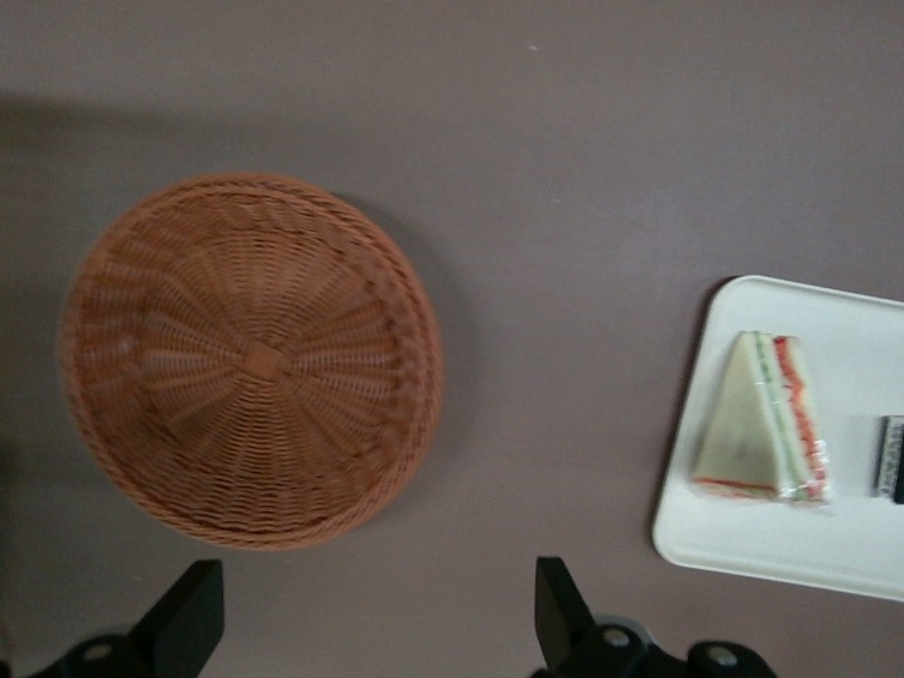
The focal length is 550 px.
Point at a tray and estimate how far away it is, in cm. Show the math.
Pixel: (848, 551)
Opposite edges: (775, 580), (821, 288)
Size in pixels = sqrt((821 - 775)^2 + (580 - 288)^2) = 296 px
True size ≈ 26.8 cm
Depth = focal length * true size / size in pixels = 550 * 26.8 / 296 = 49.8 cm
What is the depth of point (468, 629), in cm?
50.8
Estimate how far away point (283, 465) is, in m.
0.473
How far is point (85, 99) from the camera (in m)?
0.435
